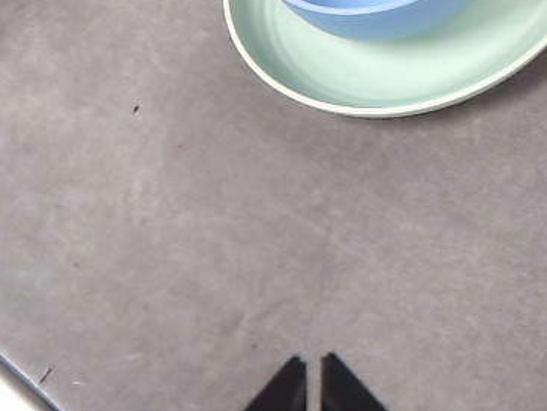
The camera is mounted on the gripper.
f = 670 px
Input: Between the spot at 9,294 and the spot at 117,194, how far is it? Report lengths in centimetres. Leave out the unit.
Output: 8.1
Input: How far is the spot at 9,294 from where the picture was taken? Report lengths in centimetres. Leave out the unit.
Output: 38.4
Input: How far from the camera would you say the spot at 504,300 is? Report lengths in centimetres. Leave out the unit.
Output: 29.0
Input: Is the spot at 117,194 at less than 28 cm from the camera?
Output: no
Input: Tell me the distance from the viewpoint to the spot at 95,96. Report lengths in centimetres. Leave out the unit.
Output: 42.1
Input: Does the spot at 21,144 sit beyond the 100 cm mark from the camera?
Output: no
